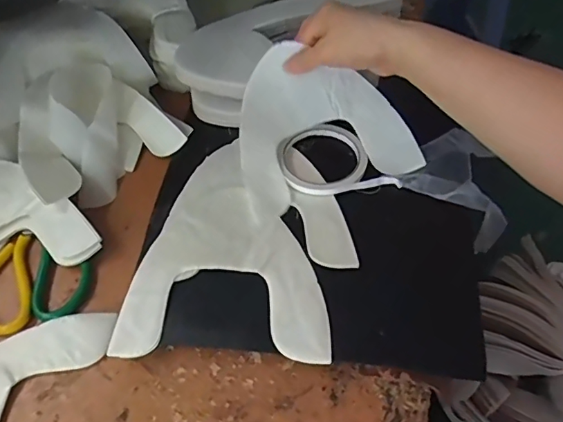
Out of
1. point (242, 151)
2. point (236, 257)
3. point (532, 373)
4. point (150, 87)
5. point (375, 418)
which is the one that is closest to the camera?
point (375, 418)

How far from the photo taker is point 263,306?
0.423 m

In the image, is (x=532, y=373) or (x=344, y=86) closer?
(x=344, y=86)

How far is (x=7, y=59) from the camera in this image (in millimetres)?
550

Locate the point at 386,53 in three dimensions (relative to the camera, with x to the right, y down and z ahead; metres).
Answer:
(0.091, -0.136, 0.418)

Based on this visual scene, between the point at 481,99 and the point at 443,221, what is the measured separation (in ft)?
0.390

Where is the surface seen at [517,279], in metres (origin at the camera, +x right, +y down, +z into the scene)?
(0.491, 0.143, 1.007)

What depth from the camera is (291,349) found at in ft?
1.311

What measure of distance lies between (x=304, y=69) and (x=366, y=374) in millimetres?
290

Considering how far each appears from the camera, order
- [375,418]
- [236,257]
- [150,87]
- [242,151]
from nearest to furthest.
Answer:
1. [375,418]
2. [236,257]
3. [242,151]
4. [150,87]

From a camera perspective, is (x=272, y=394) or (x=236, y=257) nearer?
(x=272, y=394)

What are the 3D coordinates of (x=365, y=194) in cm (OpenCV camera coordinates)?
(8.3, -1.7, 47.6)

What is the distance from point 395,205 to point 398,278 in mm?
77

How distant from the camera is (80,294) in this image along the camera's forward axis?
1.521ft

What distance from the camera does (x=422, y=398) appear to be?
1.281 ft

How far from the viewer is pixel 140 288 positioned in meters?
0.433

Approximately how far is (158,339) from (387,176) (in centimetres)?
26.3

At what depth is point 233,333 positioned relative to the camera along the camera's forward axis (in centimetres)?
41.4

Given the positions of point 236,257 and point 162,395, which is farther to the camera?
point 236,257

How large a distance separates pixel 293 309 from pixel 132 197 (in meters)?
0.221

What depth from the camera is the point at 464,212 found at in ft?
1.524

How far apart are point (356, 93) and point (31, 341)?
384 millimetres

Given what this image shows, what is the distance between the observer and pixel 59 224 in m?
0.476
